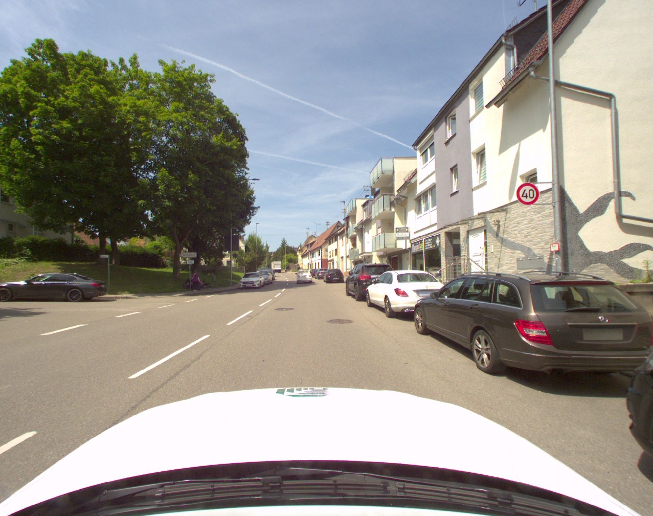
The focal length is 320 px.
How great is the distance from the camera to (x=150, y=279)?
24.4m

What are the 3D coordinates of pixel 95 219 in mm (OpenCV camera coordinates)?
(-16582, -2712, 21415)

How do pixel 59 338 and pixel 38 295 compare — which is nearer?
pixel 59 338

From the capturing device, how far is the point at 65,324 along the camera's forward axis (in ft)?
29.3

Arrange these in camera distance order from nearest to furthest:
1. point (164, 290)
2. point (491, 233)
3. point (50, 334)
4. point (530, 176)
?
point (50, 334) → point (530, 176) → point (491, 233) → point (164, 290)

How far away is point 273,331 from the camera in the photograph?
7.84 m

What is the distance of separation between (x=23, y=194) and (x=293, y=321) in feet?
70.9

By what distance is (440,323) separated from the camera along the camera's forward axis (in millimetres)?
6412

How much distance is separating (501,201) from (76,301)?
776 inches

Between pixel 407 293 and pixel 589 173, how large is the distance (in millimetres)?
5635

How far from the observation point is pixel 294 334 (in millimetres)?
7448

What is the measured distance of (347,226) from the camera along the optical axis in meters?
47.5

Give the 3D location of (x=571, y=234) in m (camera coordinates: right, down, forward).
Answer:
(6.35, -0.60, 9.02)

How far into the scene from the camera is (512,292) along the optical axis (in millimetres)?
4453

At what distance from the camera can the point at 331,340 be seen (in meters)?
6.98

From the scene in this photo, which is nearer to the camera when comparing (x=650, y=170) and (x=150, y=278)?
(x=650, y=170)

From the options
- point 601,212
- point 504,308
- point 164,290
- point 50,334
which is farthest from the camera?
point 164,290

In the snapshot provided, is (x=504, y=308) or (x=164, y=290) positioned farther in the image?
(x=164, y=290)

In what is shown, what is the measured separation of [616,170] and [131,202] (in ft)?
79.0

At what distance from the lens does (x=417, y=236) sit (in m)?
19.1

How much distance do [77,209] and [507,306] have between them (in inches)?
995

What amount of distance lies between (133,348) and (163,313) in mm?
5767

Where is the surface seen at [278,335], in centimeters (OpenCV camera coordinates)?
(-117, 180, 739)
